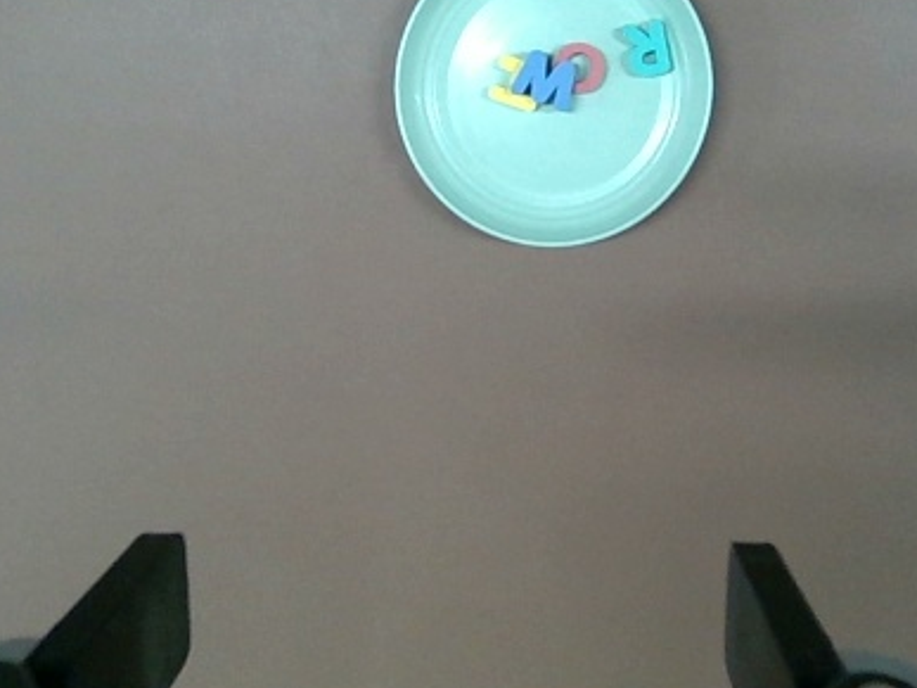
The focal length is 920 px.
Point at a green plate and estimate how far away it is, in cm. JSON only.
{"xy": [543, 160], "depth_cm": 60.3}
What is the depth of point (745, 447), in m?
0.64
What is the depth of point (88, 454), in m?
0.66
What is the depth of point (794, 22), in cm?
58.7
